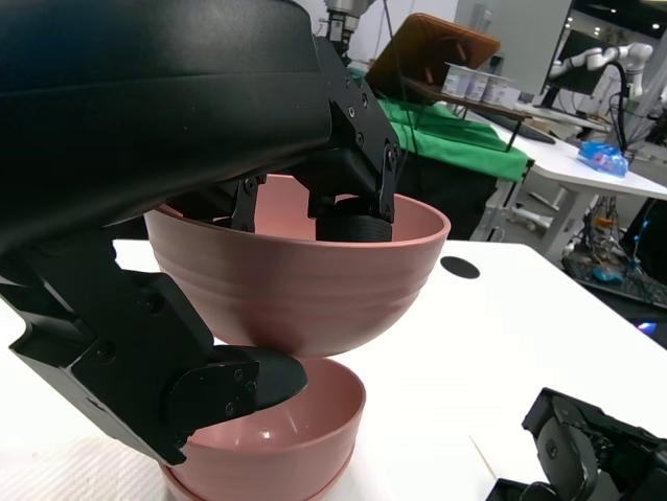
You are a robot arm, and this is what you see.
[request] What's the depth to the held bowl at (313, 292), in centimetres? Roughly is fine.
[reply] Around 12 cm.
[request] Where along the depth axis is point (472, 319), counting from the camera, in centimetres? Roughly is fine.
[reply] Around 49 cm.
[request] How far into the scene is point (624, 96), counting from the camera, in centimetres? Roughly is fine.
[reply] Around 230 cm.
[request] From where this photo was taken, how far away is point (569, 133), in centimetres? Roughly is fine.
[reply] Around 297 cm.
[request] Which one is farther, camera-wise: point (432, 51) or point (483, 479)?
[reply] Point (432, 51).
